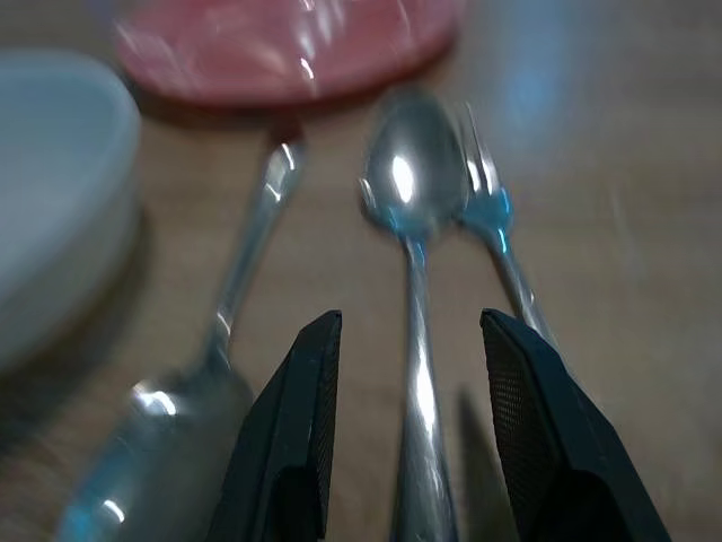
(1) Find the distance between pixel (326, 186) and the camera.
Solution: About 19.1 cm
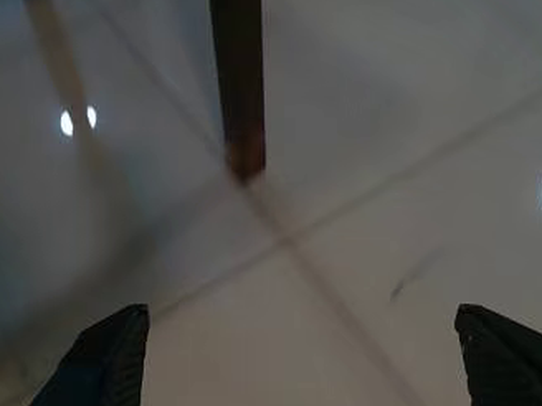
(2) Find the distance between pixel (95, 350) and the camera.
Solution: About 9.0 cm
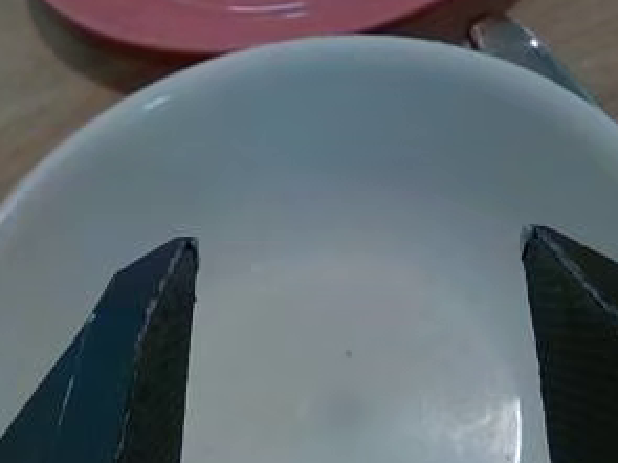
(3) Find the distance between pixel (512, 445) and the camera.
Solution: About 18.4 cm
